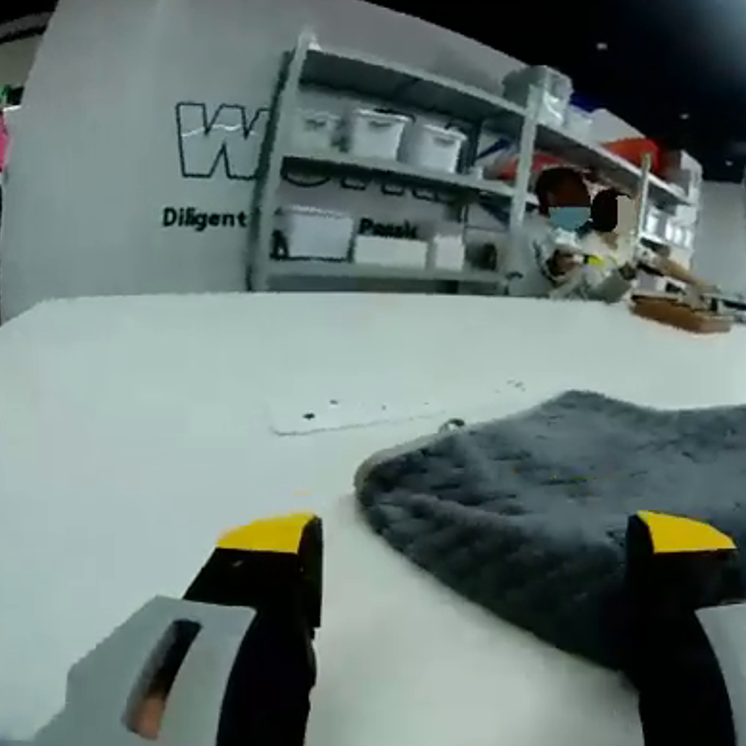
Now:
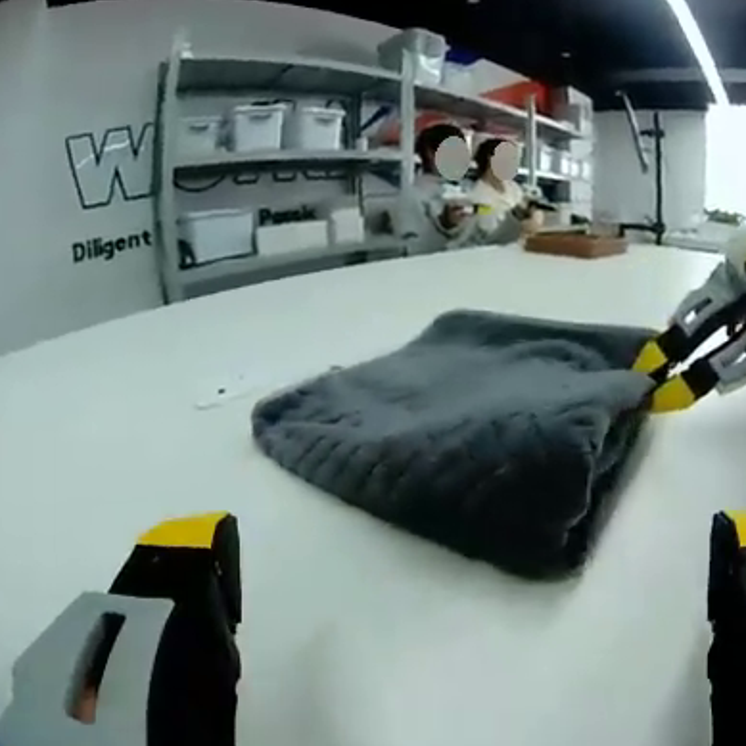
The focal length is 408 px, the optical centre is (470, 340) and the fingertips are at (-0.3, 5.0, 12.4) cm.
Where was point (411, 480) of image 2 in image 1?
[594, 596]
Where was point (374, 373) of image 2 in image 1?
[513, 440]
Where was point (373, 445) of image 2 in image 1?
[545, 547]
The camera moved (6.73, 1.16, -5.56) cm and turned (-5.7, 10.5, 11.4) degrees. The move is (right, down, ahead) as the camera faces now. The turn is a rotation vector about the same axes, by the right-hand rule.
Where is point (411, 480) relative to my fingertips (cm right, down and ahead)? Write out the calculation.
In image 1: (594, 596)
Lens distortion: too large to triangulate
Depth ≈ 18.9 cm
Right of the camera ≈ -2.9 cm
Down from the camera ≈ 6.8 cm
From the fingertips = (right, down, depth) - fingertips = (-2.9, 6.8, 18.9) - (-0.3, 5.0, 12.4) = (-2.6, 1.8, 6.5) cm
Between the fingers? no
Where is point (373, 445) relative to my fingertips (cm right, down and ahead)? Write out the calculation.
In image 1: (545, 547)
Lens distortion: too large to triangulate
Depth ≈ 20.8 cm
Right of the camera ≈ -5.2 cm
Down from the camera ≈ 5.6 cm
From the fingertips = (right, down, depth) - fingertips = (-5.2, 5.6, 20.8) - (-0.3, 5.0, 12.4) = (-4.9, 0.6, 8.4) cm
Between the fingers? no
